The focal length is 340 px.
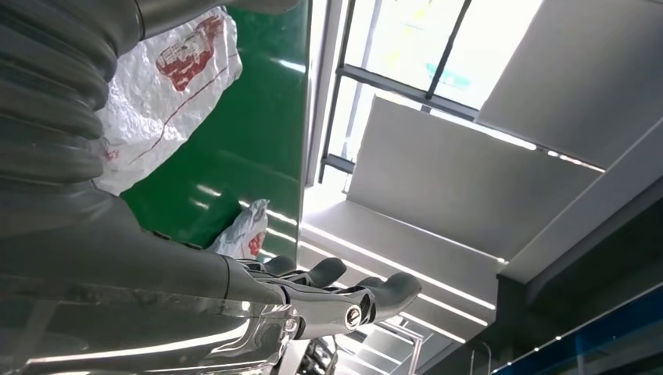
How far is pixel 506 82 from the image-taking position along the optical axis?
8.428 feet

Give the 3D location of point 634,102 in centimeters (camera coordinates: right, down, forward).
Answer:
(212.5, -62.2, 233.8)

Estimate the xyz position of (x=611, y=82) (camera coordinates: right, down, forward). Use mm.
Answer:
(1942, -757, 2313)

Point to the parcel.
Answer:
[167, 94]

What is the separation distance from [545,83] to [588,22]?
0.439 m

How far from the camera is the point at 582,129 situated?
256.3 cm

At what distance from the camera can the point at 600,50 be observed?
2231 mm

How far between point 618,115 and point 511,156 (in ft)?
2.478

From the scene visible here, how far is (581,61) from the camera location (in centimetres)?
230.9

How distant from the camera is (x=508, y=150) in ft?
9.444

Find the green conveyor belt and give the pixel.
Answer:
[250,133]

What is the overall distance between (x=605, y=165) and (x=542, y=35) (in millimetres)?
1186

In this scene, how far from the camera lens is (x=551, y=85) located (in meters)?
2.464

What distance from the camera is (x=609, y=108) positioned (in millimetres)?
2411

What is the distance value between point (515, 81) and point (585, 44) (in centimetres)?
45.8

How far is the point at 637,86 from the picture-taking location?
7.459 feet
